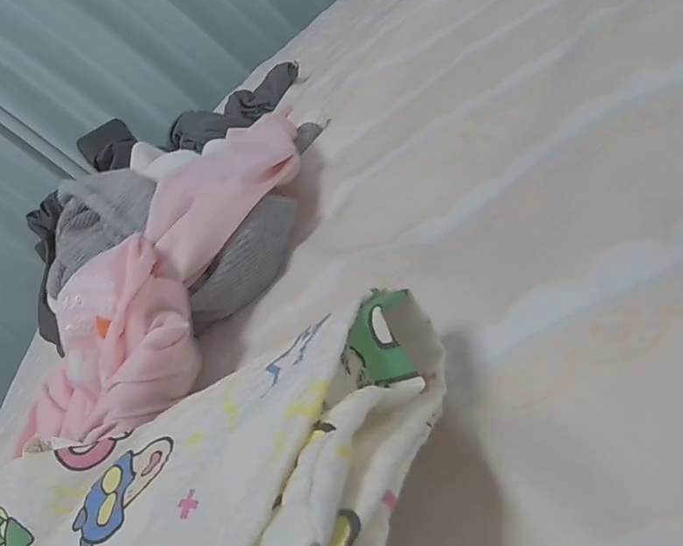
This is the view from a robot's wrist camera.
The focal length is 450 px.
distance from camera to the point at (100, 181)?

309 millimeters

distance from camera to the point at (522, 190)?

183 millimeters

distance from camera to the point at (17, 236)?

1437 millimeters

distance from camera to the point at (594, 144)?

174 millimeters

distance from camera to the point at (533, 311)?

140 millimeters

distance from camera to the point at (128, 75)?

1306 millimeters

